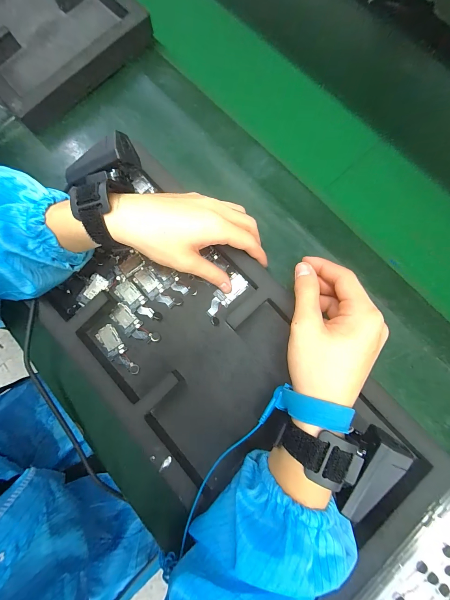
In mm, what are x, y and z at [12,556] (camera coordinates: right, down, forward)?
(-143, 172, 175)

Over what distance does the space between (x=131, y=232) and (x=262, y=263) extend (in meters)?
0.14

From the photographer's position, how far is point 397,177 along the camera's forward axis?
34.4cm

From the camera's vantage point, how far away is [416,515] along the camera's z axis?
238 mm

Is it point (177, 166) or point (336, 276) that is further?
point (177, 166)

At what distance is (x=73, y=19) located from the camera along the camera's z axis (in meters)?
0.38

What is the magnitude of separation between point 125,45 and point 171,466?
0.53m

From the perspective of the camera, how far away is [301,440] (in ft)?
0.64

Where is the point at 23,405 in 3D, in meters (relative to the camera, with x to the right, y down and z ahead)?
(-0.287, 0.150, 0.372)

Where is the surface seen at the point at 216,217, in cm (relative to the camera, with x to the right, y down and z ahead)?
(-0.8, -7.6, 24.2)

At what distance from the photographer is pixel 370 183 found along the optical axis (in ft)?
1.12

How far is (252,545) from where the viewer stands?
0.600 feet

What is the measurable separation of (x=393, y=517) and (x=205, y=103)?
1.708ft

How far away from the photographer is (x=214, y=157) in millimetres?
347

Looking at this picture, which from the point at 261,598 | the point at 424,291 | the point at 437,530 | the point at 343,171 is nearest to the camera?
the point at 261,598

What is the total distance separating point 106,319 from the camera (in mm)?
304

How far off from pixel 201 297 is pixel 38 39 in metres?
0.45

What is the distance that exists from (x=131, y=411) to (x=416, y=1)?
0.68 meters

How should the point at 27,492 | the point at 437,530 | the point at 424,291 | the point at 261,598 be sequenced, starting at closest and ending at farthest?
the point at 261,598 < the point at 27,492 < the point at 437,530 < the point at 424,291

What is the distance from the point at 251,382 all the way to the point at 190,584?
0.525 feet

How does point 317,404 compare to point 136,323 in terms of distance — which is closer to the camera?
point 317,404

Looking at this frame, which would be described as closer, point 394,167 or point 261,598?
point 261,598

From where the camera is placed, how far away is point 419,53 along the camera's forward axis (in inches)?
16.14
